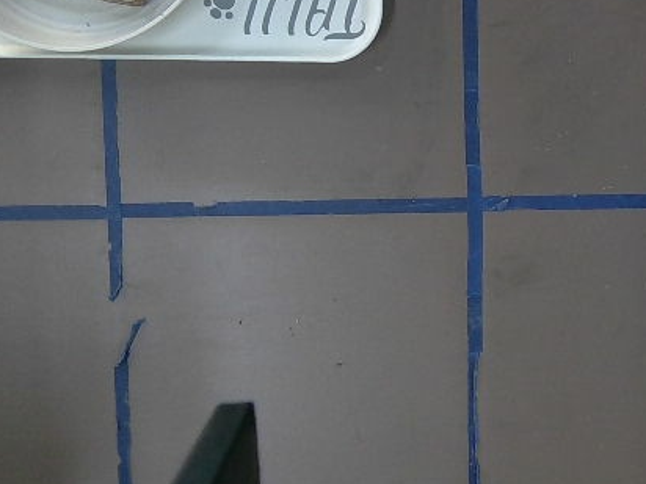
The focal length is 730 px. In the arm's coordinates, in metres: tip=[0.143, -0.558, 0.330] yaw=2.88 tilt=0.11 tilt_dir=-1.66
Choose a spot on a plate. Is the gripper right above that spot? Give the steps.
Plate: at (46, 19)
Going straight down, the gripper lands at: (450, 236)
Offset right in the picture: about -0.268 m
Offset up in the picture: about 0.155 m
Picture right, in the arm's axes = (cos(yaw), sin(yaw)) = (cos(2.88), sin(2.88)) = (-0.966, 0.259)
Picture up, in the arm's axes = (-sin(yaw), cos(yaw)) = (-0.259, -0.966)
Move = offset right * picture right + offset up * picture up = -0.268 * (-0.966, 0.259) + 0.155 * (-0.259, -0.966) = (0.219, -0.219) m
New position = tip + move = (0.143, -0.558) + (0.219, -0.219) = (0.362, -0.777) m
Distance to move = sqrt(0.219^2 + (-0.219)^2) = 0.310 m
Lined up (within 0.02 m)? 0.310 >= 0.02, so no
